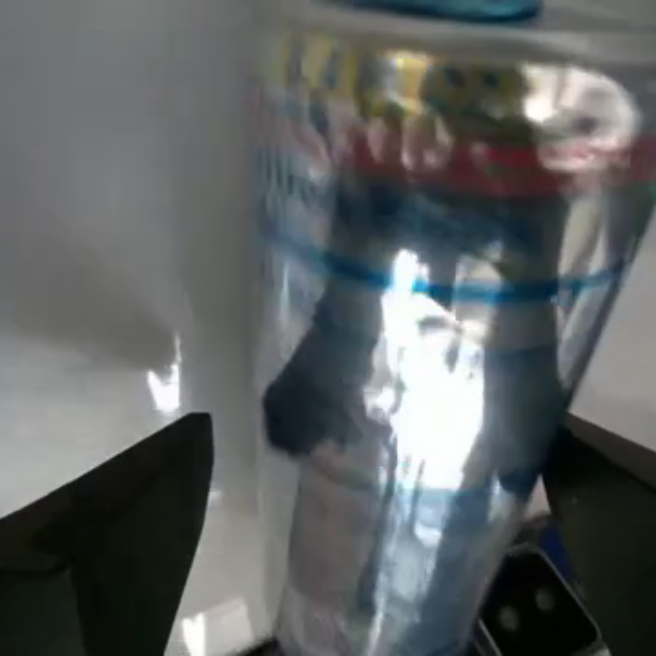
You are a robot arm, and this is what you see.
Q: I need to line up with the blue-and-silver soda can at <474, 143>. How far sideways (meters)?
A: Right: 0.007 m
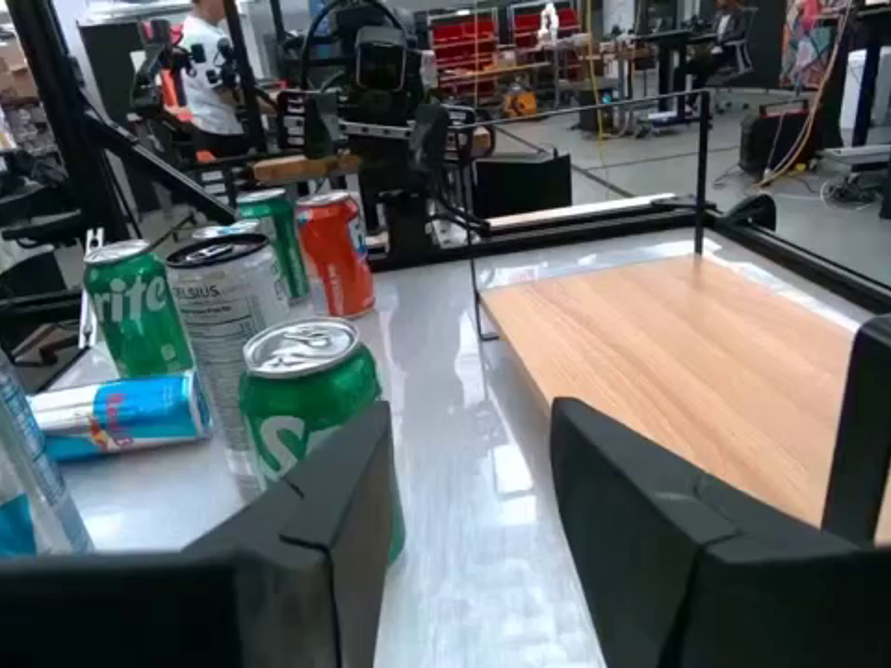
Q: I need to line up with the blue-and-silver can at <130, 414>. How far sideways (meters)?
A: Left: 0.207 m
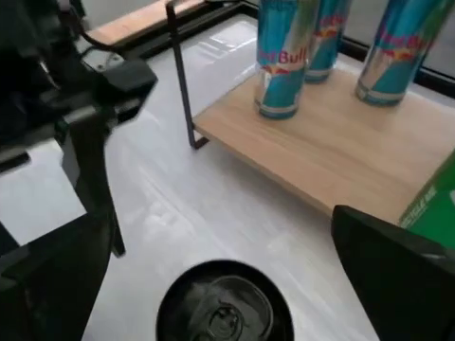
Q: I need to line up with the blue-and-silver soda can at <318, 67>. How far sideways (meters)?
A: Right: 0.134 m
